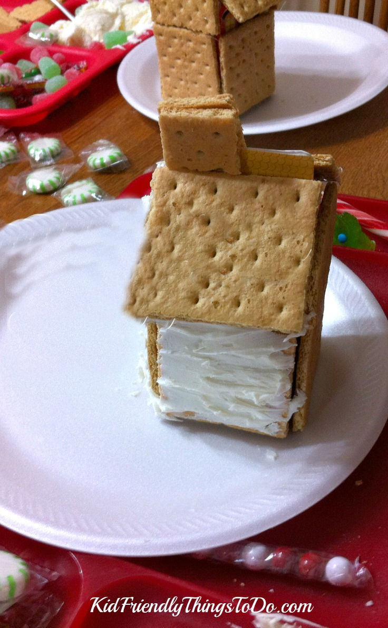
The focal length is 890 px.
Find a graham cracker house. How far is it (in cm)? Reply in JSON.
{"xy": [232, 273], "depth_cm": 32.0}
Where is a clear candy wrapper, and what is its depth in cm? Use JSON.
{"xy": [292, 562], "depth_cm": 32.9}
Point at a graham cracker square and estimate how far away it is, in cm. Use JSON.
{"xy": [227, 250], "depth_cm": 32.1}
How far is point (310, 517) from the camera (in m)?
0.347
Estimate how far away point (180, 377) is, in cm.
35.9
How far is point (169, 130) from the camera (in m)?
0.314
